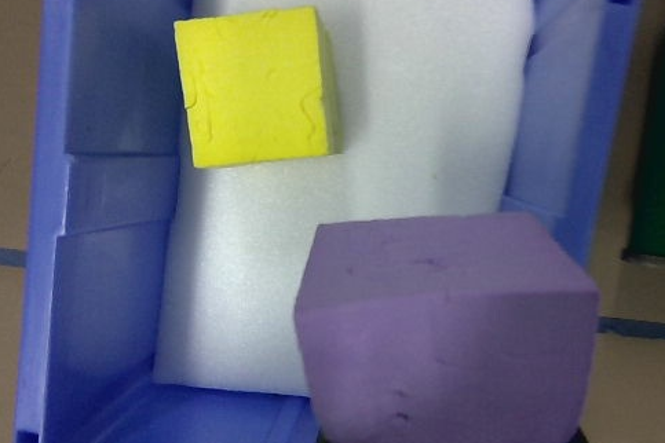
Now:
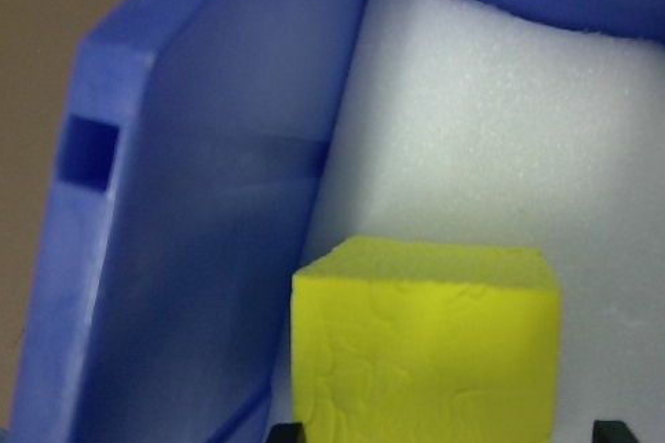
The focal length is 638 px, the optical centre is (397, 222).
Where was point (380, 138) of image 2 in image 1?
out of view
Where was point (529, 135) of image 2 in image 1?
out of view
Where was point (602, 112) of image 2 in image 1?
out of view
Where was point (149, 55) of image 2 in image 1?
out of view
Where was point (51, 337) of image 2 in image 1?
[55, 6]
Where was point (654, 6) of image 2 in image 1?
out of view
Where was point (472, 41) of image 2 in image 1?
out of view
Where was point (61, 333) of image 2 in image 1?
[60, 3]
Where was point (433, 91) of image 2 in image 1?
out of view
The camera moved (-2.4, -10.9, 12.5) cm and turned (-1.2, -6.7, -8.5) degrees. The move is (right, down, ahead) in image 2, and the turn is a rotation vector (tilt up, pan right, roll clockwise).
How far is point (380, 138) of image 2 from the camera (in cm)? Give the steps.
Match in image 1: out of view, so can't triangulate
Depth by eye ≈ 19.3 cm
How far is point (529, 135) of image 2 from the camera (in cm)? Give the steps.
Match in image 1: out of view, so can't triangulate
Depth by eye ≈ 18.6 cm
